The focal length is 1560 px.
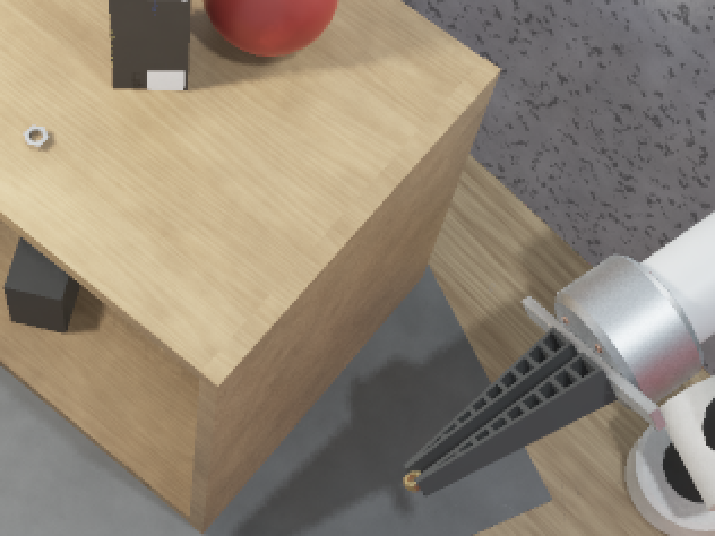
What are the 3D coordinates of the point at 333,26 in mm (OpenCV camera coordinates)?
(-15, -152, 975)

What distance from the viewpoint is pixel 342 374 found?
48.01 inches

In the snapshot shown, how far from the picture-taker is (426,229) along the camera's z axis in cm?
112.7

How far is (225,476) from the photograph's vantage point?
1.07m

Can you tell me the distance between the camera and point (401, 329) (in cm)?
124.1

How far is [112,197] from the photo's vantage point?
90.8cm

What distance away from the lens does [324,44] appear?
96.8cm

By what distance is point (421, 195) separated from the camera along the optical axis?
1024 mm

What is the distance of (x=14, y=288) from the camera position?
1.13m

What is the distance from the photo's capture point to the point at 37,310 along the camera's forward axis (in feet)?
3.81
